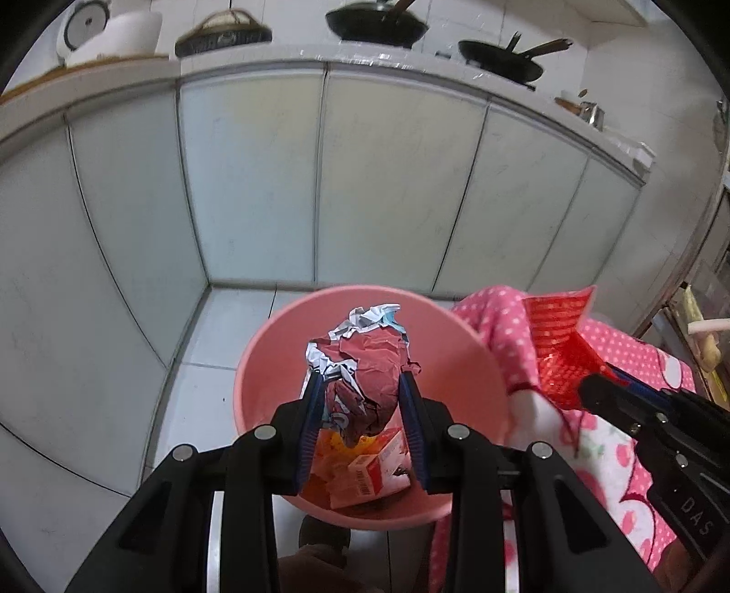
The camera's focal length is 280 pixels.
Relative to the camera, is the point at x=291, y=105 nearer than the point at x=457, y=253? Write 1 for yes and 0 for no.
1

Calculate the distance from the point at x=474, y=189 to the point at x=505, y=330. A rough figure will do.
57 centimeters

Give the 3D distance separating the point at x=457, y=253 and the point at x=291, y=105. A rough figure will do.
64 centimeters

